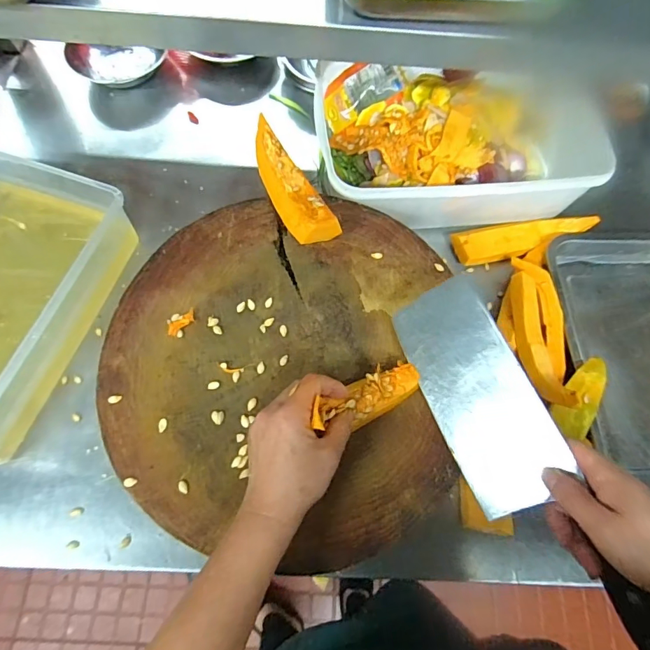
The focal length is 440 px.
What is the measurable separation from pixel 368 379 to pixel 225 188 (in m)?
0.399

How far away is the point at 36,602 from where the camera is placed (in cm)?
120.6

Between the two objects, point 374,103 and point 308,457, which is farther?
point 374,103

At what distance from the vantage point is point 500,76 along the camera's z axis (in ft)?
2.042

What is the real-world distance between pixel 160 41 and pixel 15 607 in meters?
1.480

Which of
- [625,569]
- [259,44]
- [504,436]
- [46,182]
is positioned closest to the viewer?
[625,569]

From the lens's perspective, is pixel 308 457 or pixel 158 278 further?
pixel 158 278

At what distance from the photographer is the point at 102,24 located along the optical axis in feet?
1.431

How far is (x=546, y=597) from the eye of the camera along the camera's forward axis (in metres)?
0.630

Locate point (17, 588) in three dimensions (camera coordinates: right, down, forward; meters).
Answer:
(-0.835, 0.706, 1.263)

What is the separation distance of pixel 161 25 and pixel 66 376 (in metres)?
0.424

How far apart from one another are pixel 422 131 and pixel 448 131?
0.036 meters

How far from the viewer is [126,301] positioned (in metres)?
0.483

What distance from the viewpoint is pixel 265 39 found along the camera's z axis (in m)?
0.453

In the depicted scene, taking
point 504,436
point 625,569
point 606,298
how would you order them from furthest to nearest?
point 606,298
point 504,436
point 625,569

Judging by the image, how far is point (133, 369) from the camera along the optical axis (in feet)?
1.509

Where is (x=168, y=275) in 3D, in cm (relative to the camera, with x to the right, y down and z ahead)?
(-17.9, -5.9, 49.4)

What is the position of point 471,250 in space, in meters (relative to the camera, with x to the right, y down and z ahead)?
(0.205, -0.106, 0.601)

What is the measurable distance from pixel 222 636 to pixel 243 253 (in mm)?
352

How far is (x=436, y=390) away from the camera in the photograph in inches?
17.02

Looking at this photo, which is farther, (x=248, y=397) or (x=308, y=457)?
(x=248, y=397)

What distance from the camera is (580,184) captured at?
0.568 meters

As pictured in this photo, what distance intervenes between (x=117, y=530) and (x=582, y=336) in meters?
0.625
